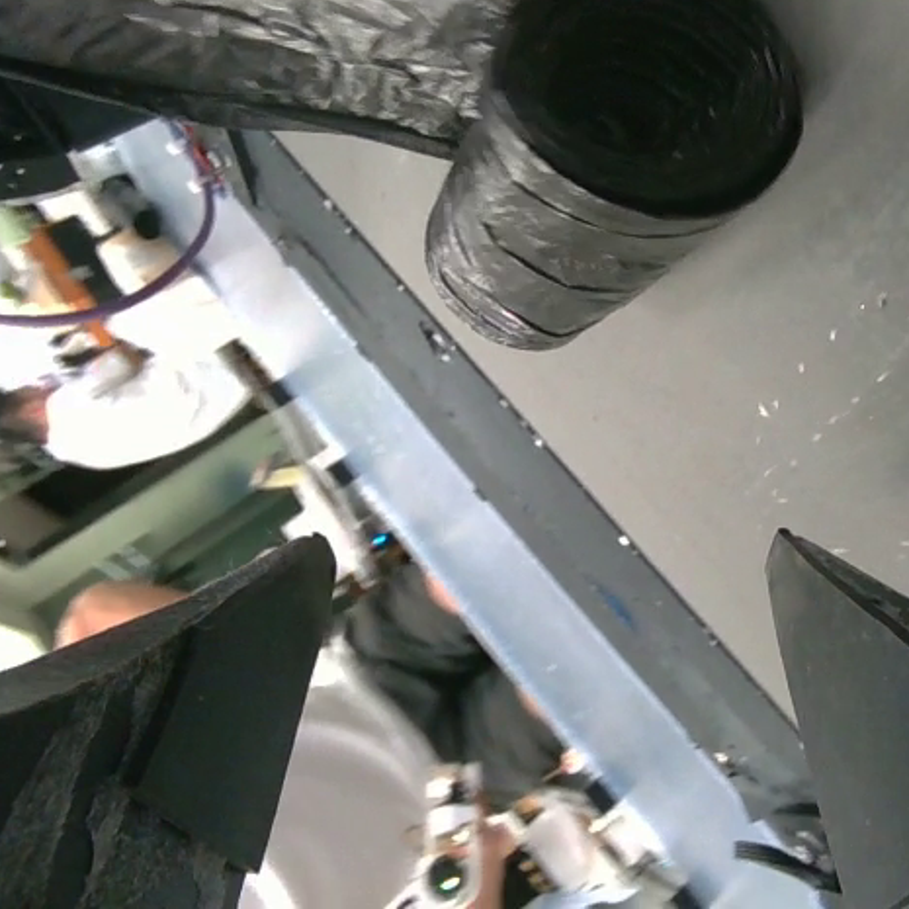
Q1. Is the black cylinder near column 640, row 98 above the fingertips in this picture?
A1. Yes.

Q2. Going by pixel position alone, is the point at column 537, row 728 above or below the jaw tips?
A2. In the photo, the point at column 537, row 728 is below the jaw tips.

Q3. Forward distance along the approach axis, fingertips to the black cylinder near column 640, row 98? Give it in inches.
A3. The black cylinder near column 640, row 98: 1.2 in.

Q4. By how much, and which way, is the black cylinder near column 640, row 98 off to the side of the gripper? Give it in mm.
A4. Around 14 mm to the right.

